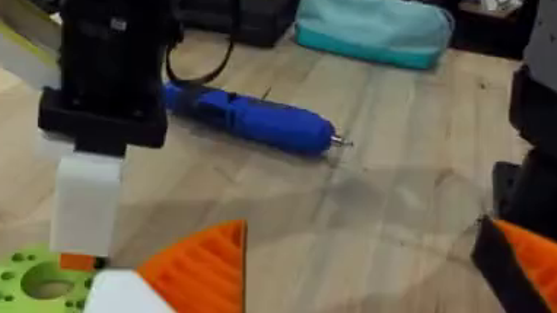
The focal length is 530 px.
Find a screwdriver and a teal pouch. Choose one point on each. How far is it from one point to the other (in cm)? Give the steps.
Screwdriver: at (270, 123), depth: about 54.4 cm
Teal pouch: at (360, 25), depth: about 78.9 cm
Gap across the image: about 23.9 cm
Depth gap = 78.9 - 54.4 = 24.5 cm
Straight-line distance = sqrt(gap across the image^2 + depth gap^2) = sqrt(23.9^2 + 24.5^2) = 34.2 cm
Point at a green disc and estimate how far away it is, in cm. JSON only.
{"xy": [34, 294], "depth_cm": 36.5}
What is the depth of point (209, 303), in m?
0.12
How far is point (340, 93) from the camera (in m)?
0.69
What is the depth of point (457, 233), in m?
0.47
